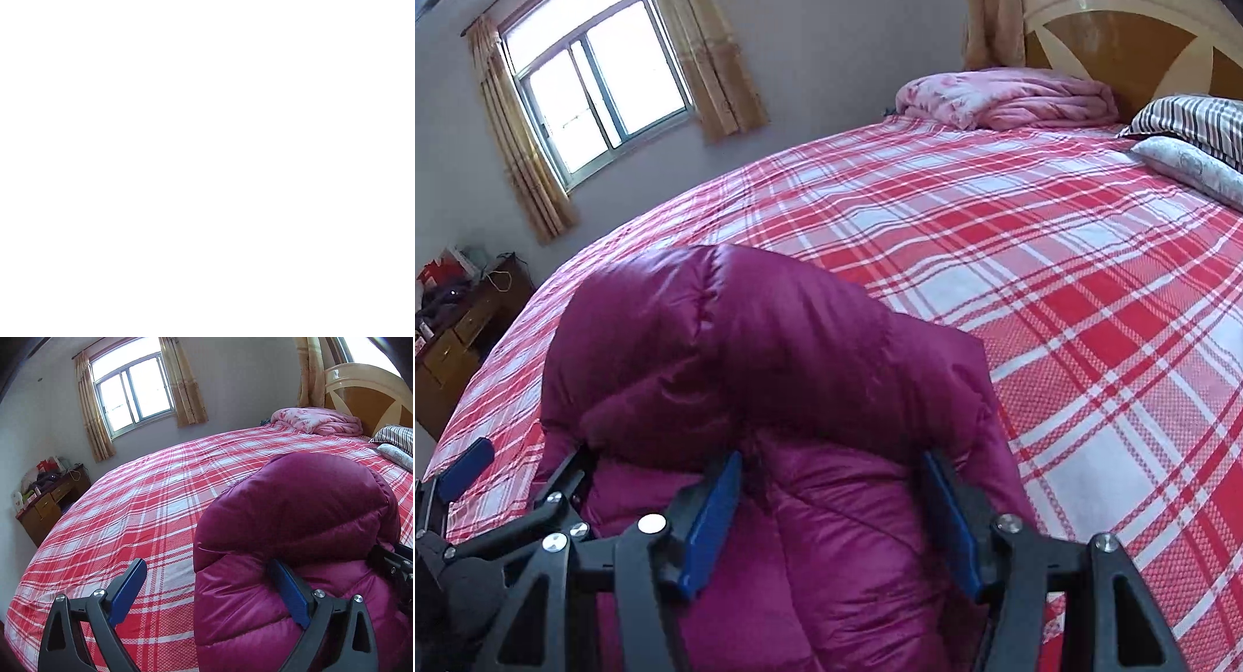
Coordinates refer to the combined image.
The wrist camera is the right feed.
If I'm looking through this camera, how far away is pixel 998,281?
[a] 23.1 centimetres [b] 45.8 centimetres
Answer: a
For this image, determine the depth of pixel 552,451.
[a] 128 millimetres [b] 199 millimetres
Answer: a
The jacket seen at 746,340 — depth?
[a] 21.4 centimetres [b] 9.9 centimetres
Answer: b
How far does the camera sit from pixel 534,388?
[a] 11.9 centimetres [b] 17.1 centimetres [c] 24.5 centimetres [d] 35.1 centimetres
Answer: d
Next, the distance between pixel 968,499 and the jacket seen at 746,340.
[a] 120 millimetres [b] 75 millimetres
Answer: b
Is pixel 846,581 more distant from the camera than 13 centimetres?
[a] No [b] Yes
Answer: a
